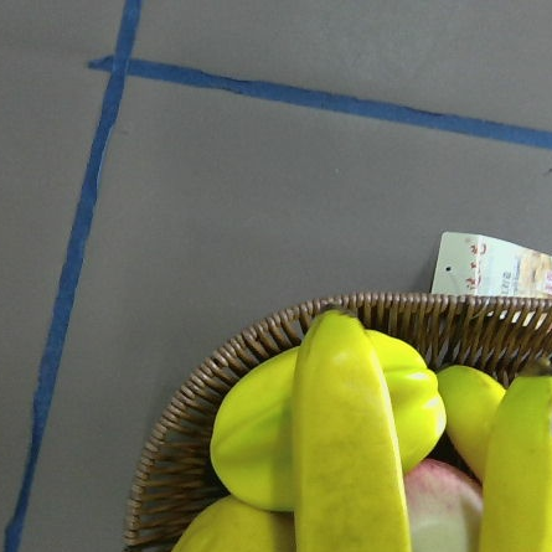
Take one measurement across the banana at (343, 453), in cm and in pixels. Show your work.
Physical size ~ 3.6 cm
Edges: (293, 455), (399, 451)
Apparent size = sqrt((399 - 293)**2 + (455 - 451)**2) = 106 px
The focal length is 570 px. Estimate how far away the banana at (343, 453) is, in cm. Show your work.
Distance from the camera = focal length * physical size / apparent size = 570 * 3.6 / 106 = 19.4 cm
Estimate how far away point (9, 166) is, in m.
0.315
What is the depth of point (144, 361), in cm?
30.5
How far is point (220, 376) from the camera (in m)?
0.263
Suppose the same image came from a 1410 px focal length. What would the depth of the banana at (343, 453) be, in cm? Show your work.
Distance from the camera = focal length * physical size / apparent size = 1410 * 3.6 / 106 = 47.9 cm
